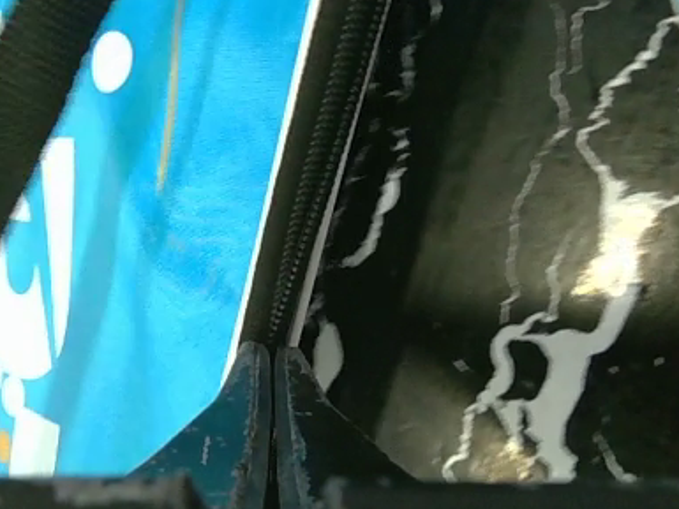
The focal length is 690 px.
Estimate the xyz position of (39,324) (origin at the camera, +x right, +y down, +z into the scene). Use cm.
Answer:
(-9.5, 2.2, 21.1)

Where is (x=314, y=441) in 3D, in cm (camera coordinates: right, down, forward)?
(-0.3, 2.5, 9.1)

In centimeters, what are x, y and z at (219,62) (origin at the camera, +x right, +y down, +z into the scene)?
(-2.9, -4.7, 16.8)

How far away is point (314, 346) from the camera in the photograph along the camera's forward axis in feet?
0.583

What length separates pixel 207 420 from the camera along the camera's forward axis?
0.098 metres

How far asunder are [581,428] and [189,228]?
10.3 cm

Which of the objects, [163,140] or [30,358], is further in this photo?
[30,358]

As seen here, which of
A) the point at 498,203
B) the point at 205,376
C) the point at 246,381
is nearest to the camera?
the point at 246,381

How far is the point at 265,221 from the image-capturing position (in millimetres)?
137

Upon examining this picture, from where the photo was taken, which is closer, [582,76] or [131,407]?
[582,76]

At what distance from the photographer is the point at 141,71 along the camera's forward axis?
7.12 inches

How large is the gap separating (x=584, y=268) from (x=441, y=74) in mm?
50

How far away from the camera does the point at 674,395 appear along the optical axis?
0.408ft

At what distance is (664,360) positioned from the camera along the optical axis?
0.125 m

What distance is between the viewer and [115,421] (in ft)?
0.626

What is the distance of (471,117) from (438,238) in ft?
0.087

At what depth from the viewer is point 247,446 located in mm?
89

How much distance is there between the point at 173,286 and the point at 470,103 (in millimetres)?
88

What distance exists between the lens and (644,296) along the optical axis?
126 millimetres

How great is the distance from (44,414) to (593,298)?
167 mm

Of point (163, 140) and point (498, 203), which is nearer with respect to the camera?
point (498, 203)

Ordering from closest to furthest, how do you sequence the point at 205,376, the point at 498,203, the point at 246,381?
the point at 246,381
the point at 498,203
the point at 205,376

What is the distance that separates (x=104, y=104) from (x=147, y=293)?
5.4cm
